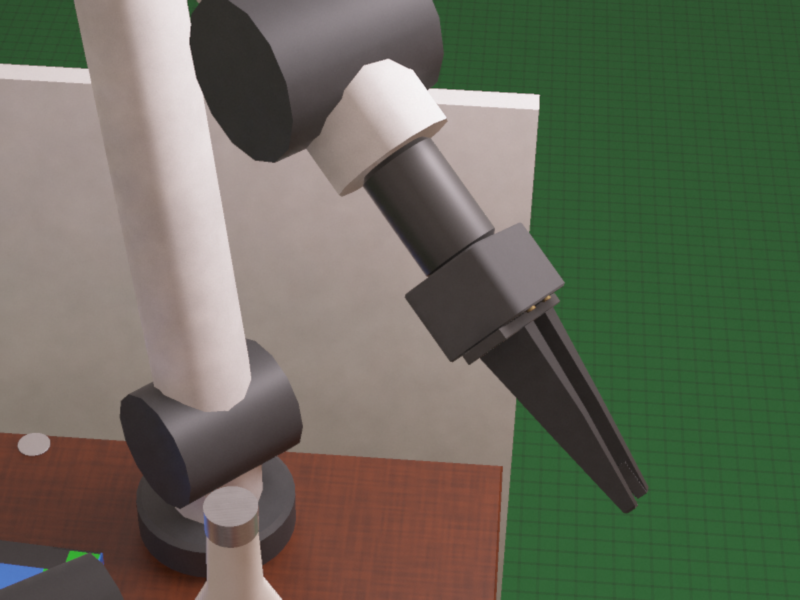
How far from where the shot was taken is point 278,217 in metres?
1.545

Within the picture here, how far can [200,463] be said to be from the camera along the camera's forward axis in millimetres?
1303

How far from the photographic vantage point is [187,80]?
119.1cm

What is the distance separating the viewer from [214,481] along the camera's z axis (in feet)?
4.335

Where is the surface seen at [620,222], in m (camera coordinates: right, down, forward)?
(0.351, -0.123, 2.993)

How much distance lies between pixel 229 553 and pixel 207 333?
27.7 cm

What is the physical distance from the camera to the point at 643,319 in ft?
9.232

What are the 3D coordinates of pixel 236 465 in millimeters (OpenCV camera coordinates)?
(-115, 117, 1326)

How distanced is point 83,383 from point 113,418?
0.048 metres

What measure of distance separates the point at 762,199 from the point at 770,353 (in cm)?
37.5

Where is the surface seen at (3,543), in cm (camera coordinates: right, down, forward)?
(-28.4, 17.5, 134.9)

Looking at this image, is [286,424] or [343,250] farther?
[343,250]

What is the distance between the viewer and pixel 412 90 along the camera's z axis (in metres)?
0.952

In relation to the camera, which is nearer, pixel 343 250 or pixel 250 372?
pixel 250 372

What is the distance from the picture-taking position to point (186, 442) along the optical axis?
1296 millimetres

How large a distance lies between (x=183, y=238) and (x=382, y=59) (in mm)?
326

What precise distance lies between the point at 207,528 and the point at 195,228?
27.4cm

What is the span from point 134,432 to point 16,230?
0.305 m

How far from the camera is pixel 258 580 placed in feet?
3.458

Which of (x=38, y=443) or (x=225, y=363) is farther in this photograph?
(x=38, y=443)

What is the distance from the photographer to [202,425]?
1303 mm
